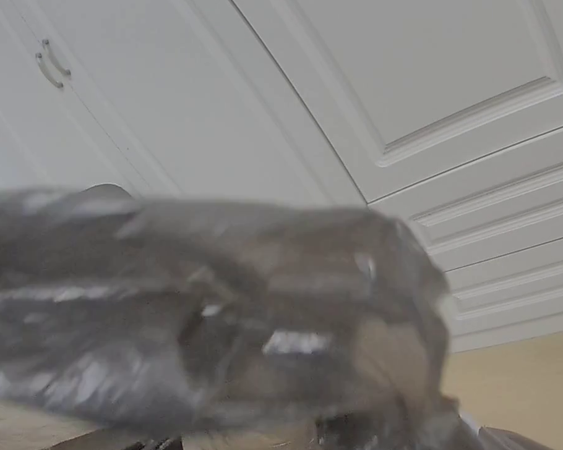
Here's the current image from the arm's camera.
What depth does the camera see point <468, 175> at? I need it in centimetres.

That's 43.3 centimetres.

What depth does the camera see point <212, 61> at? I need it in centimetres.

That's 49.5 centimetres.

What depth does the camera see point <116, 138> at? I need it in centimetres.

That's 66.1 centimetres.

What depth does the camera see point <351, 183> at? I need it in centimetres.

That's 52.3 centimetres.

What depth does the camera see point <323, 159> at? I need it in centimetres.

That's 51.8 centimetres.

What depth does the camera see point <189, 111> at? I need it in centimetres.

That's 56.2 centimetres.

